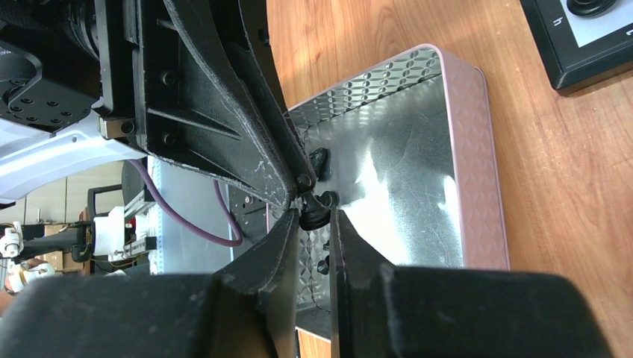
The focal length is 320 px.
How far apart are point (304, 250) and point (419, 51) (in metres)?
0.201

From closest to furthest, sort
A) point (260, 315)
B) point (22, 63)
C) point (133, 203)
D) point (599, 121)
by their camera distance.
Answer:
point (260, 315) < point (599, 121) < point (22, 63) < point (133, 203)

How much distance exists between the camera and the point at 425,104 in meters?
0.217

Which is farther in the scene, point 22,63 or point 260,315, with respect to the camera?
point 22,63

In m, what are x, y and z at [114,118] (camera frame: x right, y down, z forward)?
(-0.096, -0.029, 0.154)

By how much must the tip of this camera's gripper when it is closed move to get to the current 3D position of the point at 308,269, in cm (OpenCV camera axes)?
(0.2, 6.8, 15.0)

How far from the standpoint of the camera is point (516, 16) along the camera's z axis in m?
0.178

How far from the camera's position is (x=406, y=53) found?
17.5 cm

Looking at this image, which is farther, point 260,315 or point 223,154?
point 223,154

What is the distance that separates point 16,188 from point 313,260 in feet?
1.099

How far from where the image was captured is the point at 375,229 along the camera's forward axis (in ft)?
0.805

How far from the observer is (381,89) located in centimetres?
22.9

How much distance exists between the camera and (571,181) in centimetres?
15.6

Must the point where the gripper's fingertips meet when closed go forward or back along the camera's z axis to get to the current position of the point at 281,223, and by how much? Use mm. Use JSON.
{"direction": "back", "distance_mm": 29}

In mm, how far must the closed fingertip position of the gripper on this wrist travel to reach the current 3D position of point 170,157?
71

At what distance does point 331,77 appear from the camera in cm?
29.5

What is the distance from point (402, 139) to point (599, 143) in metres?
0.108

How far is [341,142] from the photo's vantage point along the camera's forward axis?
0.912 feet

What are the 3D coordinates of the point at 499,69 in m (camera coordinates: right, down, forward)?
(0.108, -0.062, 0.184)

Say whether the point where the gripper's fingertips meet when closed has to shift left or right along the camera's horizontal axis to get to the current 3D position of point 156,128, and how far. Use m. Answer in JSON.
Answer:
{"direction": "left", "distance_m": 0.070}

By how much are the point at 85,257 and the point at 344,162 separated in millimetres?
914

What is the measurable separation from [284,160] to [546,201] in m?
0.137

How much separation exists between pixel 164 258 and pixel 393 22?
634mm

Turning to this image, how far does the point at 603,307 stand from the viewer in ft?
0.478

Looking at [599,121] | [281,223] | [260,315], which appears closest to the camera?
[260,315]

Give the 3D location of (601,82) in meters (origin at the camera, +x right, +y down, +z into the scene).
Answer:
(0.135, -0.045, 0.149)
